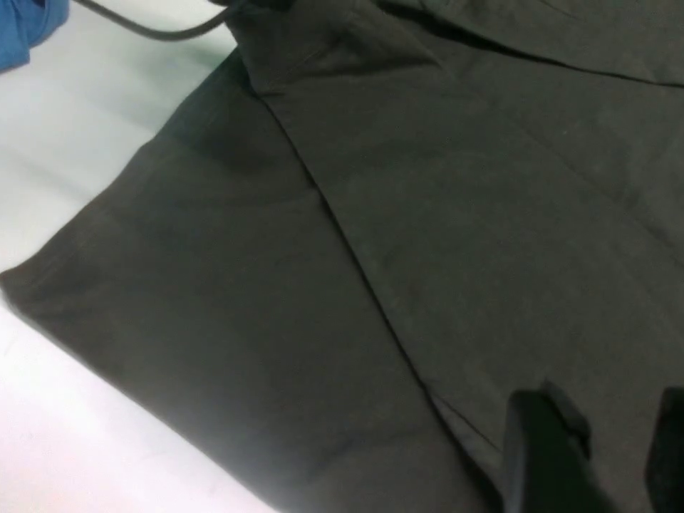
<question>Point to any fabric. If it isn't there, say not visible.</question>
<answer>(464,235)</answer>
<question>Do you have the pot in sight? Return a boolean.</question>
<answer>False</answer>
<question>How much distance separates the camera from the surface at (48,402)? (in inches)</question>
<answer>15.7 inches</answer>
